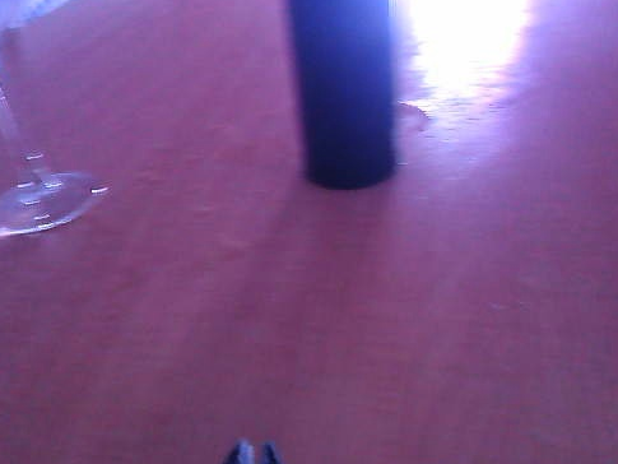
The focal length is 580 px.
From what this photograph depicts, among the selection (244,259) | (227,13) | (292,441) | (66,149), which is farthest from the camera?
(227,13)

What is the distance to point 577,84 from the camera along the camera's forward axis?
0.450 metres

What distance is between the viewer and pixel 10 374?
0.912ft

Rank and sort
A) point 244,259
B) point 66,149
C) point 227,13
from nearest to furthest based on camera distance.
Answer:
point 244,259 → point 66,149 → point 227,13

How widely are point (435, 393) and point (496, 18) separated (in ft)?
1.557

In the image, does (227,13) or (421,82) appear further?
(227,13)

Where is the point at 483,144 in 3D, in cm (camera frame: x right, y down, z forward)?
(11.9, -5.9, 39.5)

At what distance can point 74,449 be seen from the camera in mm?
238

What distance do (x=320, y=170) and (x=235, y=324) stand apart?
13.1 centimetres

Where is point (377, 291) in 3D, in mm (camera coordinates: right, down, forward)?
(35, 30, 292)

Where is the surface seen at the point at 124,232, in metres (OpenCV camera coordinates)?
(-0.117, 0.000, 0.366)

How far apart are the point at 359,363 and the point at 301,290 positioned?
5.9 cm

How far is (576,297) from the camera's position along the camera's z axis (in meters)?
0.272

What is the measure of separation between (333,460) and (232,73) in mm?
437

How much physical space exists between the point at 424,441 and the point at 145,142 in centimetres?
34.1

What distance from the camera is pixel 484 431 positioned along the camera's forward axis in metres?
0.222

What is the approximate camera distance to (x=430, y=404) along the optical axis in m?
0.235

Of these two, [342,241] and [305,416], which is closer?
[305,416]

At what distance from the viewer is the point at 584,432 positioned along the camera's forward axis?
0.216m

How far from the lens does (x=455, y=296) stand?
282mm

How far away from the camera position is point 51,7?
38.59 inches

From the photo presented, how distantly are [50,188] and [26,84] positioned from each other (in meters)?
0.275

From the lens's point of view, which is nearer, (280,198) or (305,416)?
(305,416)
